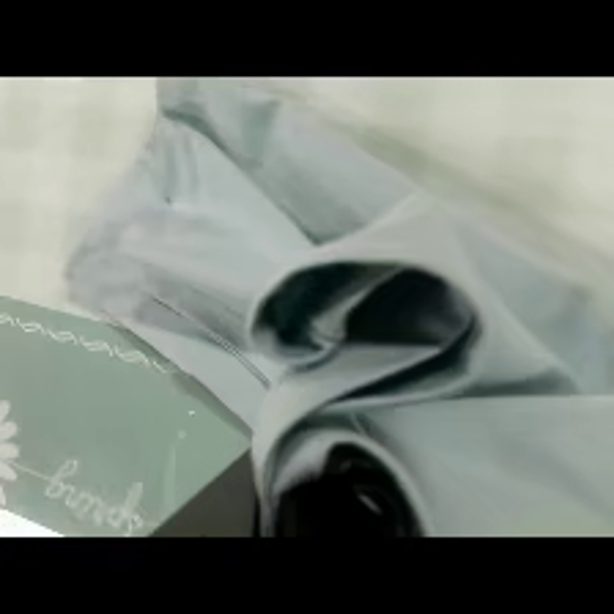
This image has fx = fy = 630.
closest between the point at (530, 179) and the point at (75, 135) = the point at (530, 179)
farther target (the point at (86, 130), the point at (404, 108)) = the point at (86, 130)
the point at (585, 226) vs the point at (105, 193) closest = the point at (585, 226)
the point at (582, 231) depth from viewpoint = 323 mm
